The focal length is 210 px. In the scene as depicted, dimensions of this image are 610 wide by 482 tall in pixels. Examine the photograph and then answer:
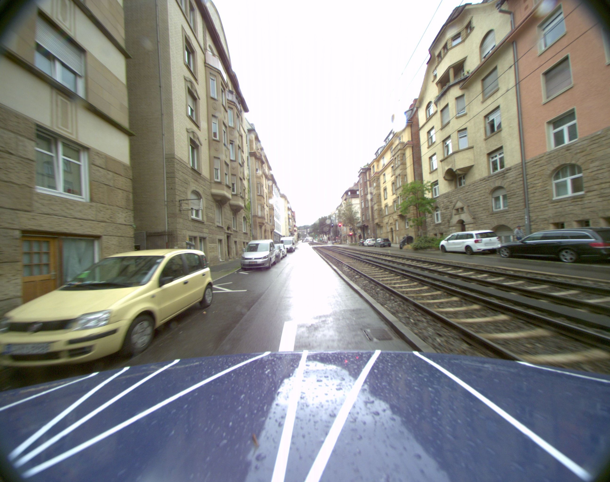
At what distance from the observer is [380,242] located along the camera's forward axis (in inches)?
1324

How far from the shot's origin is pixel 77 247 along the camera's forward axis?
21.7ft

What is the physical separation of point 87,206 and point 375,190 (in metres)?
46.0

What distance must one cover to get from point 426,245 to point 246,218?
769 inches

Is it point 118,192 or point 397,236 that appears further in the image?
point 397,236

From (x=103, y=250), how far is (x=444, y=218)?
29045mm

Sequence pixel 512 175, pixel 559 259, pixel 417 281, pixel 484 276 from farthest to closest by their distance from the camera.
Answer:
pixel 512 175 → pixel 559 259 → pixel 484 276 → pixel 417 281

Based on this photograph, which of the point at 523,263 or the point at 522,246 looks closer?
the point at 523,263

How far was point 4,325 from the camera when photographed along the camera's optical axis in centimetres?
271

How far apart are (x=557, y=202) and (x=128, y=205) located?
2362 centimetres

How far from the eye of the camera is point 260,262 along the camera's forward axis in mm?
12226

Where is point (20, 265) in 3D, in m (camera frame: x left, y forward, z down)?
(7.06, 5.29, 0.54)

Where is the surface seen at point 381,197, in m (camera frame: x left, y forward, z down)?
(-15.66, 44.55, -9.48)

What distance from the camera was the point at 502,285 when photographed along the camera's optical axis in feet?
22.9

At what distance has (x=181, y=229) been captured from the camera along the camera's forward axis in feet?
39.0

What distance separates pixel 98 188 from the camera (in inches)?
284

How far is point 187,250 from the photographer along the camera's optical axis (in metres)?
11.6

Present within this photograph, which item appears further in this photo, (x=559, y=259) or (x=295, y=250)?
(x=295, y=250)

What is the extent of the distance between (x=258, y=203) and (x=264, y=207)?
7.20 feet

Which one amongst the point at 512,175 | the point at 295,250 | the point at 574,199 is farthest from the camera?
the point at 295,250

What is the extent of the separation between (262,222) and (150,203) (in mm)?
21096

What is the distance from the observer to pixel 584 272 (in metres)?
7.84

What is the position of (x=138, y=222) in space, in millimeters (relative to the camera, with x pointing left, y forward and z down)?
(8900, 11386, -1118)
